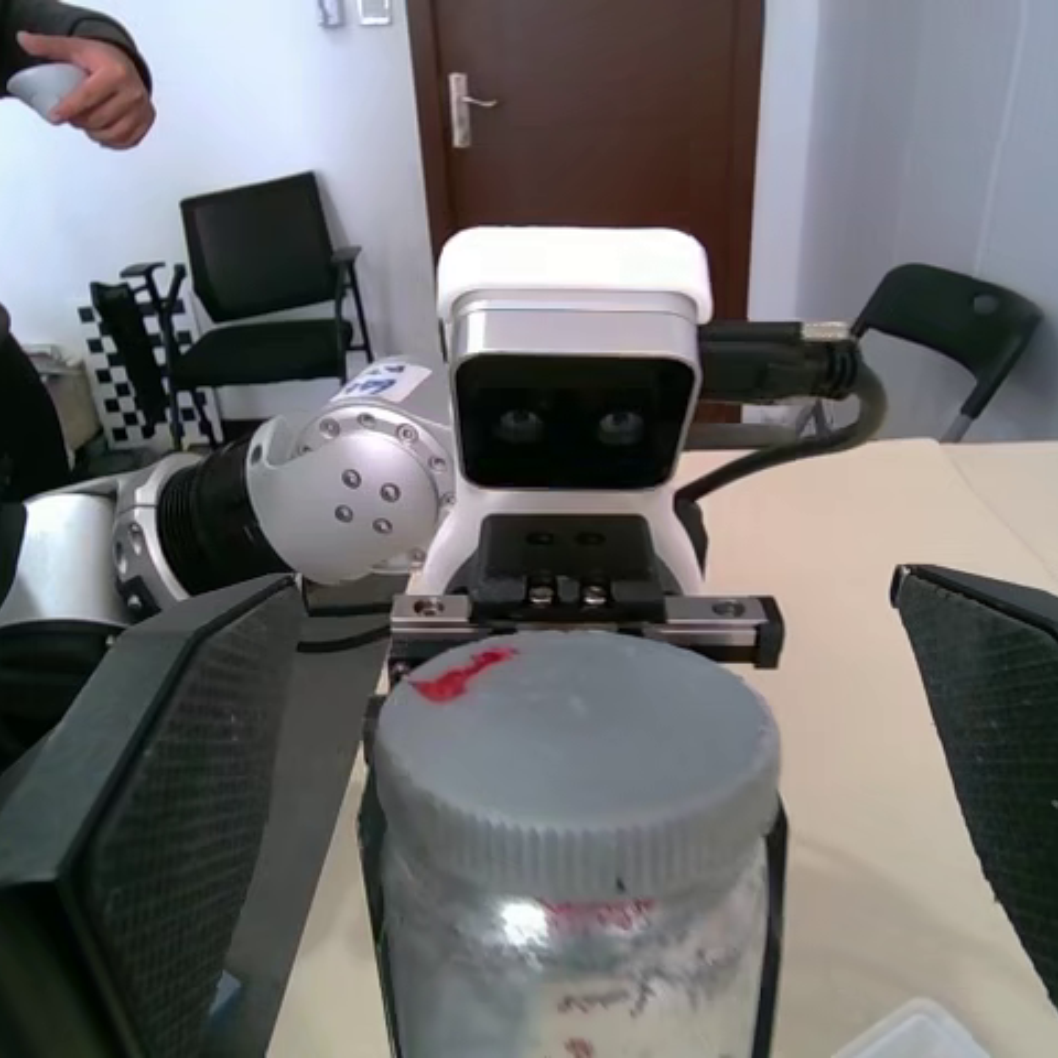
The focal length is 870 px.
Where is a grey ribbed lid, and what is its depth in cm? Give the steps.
Location: (560, 765)
Edge pixels: (378, 765), (776, 765)
Size in the image = 776 - 378 = 398 px
Real size ≈ 3.9 cm
Depth = focal length · real size / size in the image = 870 · 3.9 / 398 = 8.5 cm
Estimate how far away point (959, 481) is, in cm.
58.6
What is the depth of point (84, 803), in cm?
5.8
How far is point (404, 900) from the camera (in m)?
0.085
